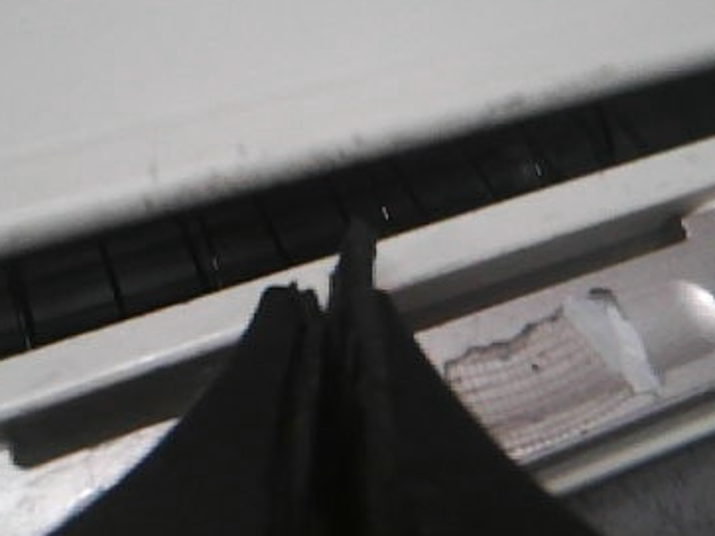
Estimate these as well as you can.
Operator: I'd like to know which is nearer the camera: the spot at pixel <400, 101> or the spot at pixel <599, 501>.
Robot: spot at pixel <400, 101>
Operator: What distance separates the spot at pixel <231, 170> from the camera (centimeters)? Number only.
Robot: 19.2
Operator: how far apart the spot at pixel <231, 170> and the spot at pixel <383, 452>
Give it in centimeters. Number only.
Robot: 11.6
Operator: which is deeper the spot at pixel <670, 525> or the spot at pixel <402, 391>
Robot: spot at pixel <670, 525>
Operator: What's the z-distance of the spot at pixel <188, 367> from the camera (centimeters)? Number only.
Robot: 18.4
